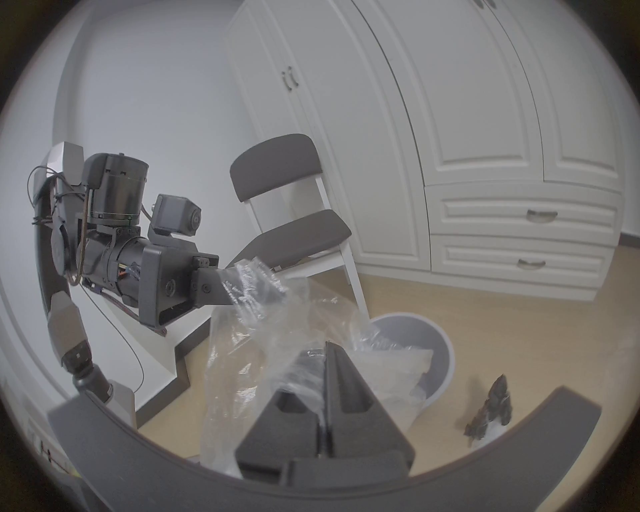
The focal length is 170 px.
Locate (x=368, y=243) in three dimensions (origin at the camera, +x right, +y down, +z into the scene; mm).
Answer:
(234, -65, 817)

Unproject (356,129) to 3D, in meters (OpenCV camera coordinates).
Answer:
(0.135, -0.467, 0.541)

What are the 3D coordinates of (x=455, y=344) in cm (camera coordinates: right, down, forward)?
(44.4, 28.6, 44.0)

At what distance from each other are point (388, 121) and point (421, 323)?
0.608m

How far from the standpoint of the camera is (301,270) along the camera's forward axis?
45.8 centimetres

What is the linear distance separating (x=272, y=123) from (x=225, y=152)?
16.29 inches

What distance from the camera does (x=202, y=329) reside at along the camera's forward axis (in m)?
0.900

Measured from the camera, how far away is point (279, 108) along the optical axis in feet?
2.190

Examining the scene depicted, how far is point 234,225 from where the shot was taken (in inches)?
40.97

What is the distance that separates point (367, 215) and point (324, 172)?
278 mm

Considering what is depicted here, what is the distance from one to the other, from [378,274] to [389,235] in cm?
25.7

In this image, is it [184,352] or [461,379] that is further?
[184,352]

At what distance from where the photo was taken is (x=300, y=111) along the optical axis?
62.2cm

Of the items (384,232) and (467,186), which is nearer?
(467,186)

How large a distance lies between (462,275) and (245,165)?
1.011 metres

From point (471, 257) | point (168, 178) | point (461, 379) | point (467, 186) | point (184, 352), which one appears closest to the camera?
point (461, 379)

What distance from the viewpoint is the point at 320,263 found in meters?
0.456

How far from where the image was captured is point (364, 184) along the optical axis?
66.0 cm

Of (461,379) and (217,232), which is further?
(217,232)

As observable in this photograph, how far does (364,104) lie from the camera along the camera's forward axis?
0.468 metres

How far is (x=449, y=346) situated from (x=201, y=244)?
116.9 centimetres

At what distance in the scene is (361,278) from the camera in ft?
3.091

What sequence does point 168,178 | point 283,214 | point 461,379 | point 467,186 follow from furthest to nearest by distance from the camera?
1. point 283,214
2. point 168,178
3. point 467,186
4. point 461,379
